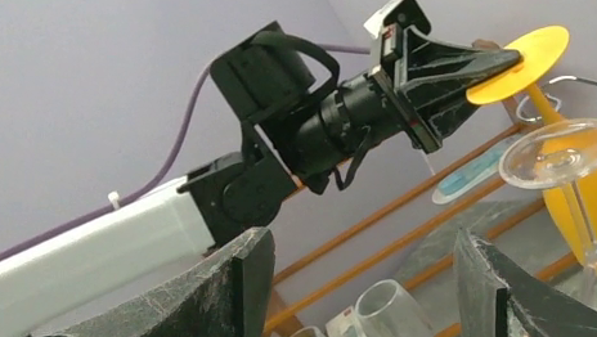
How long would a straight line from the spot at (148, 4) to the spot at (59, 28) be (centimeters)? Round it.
13

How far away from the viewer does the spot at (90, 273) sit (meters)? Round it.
0.45

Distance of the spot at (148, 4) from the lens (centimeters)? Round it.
88

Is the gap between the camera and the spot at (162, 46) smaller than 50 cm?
no

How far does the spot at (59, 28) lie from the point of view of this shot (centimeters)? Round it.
82

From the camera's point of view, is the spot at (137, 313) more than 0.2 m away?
no

